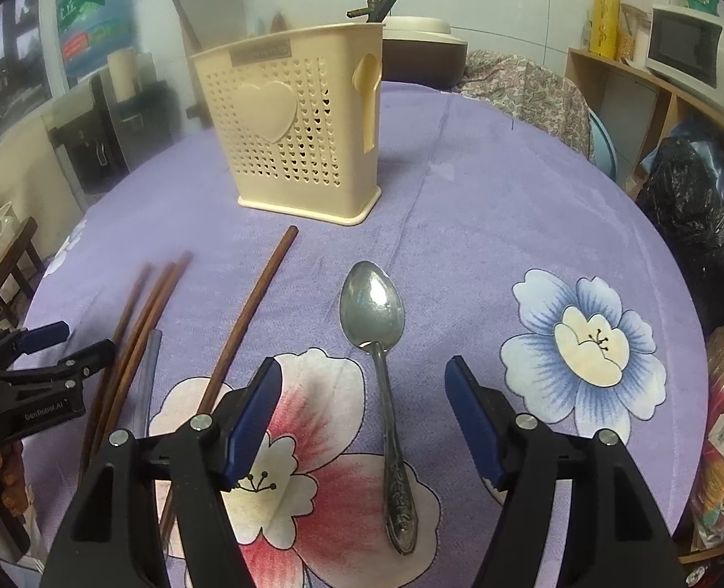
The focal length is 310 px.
Please report the distance between the lens and the surface at x=231, y=57. Measure in millimetres. Number only. 149
So how far away from us is the surface at x=178, y=384 in this picture (millimetres)? Number only. 156
please estimate depth for the surface at x=116, y=308
Measure in millimetres. Number only. 194
